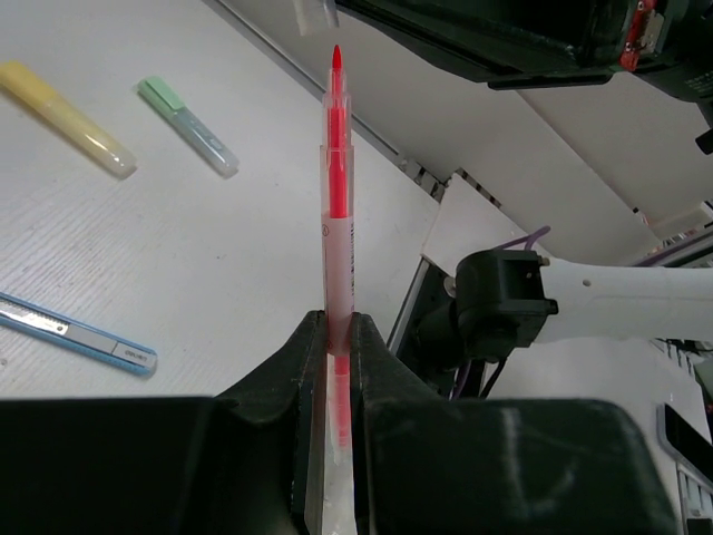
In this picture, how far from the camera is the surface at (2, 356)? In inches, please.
10.8in

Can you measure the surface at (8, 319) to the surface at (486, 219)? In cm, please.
56.8cm

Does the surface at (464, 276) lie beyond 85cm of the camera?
No

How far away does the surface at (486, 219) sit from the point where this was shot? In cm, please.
64.9cm

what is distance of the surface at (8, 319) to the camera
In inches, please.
11.1in

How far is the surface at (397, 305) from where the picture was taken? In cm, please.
47.9cm

